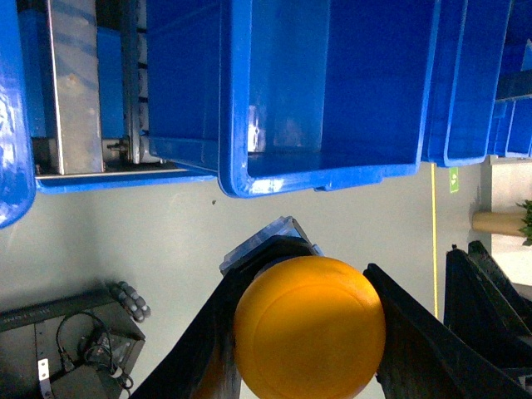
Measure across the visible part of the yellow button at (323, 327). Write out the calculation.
Real size ≈ 3.6 cm
Endpoints: (233, 327), (385, 327)
Size in the image = 385 - 233 = 152 px
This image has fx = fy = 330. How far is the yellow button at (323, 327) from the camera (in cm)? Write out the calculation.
Distance from the camera = focal length × real size / size in the image = 330 × 3.6 / 152 = 7.8 cm
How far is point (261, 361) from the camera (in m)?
0.072
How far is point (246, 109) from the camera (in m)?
0.248
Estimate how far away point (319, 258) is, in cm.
7.8
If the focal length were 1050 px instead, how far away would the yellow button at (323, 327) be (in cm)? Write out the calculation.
Distance from the camera = focal length × real size / size in the image = 1050 × 3.6 / 152 = 24.9 cm
